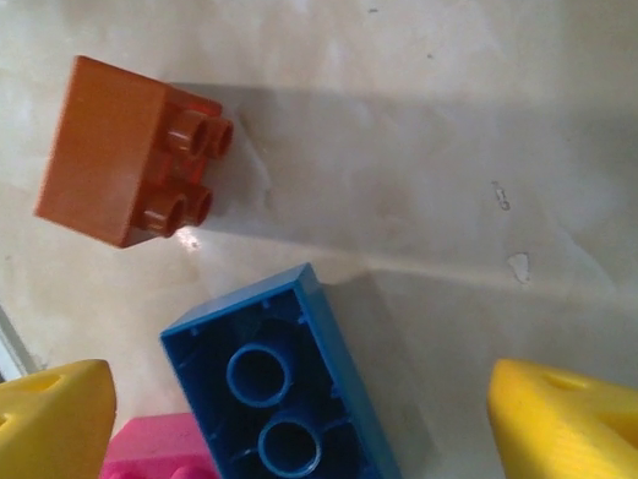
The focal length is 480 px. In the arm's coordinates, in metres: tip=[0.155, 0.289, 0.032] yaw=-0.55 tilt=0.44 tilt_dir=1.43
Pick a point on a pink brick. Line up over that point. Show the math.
Pink brick: at (157, 453)
Going straight down, the gripper lands at: (310, 366)
Gap right in the picture ≈ -0.034 m
Gap up in the picture ≈ -0.021 m
Picture right, in the arm's axes = (cos(yaw), sin(yaw)) = (cos(-0.55), sin(-0.55)) = (0.853, -0.523)
Picture up, in the arm's axes = (-sin(yaw), cos(yaw)) = (0.523, 0.853)
Move = gap right × picture right + gap up × picture up = -0.034 × (0.853, -0.523) + (-0.021) × (0.523, 0.853) = (-0.040, 0.000) m
Goal = tip + move = (0.155, 0.289) + (-0.040, 0.000) = (0.115, 0.289) m
Length of the move = √((-0.040)² + 0.000²) = 0.040 m
Lined up before moving (within 0.02 m)? 0.040 ≥ 0.02, so no
